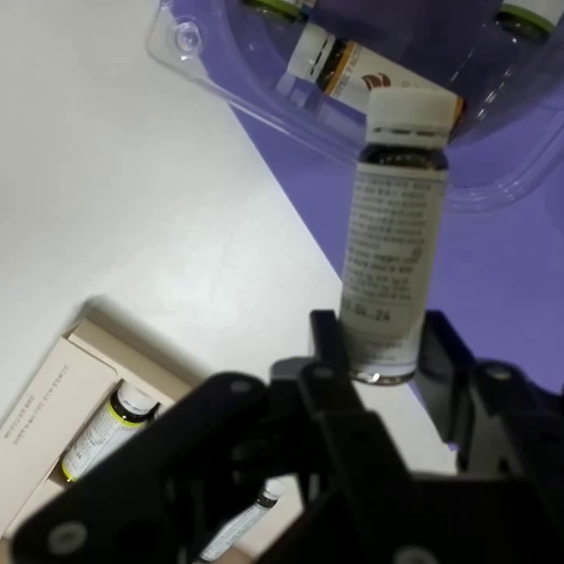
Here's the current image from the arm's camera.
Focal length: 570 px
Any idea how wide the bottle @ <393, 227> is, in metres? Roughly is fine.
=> 0.02 metres
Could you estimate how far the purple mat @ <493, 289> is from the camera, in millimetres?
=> 301 millimetres
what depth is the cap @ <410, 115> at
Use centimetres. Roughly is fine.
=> 14 centimetres
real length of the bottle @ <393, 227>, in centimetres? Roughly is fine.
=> 8 centimetres
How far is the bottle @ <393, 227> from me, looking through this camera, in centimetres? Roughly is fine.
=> 15 centimetres
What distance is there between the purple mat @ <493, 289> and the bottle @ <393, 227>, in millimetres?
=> 176 millimetres
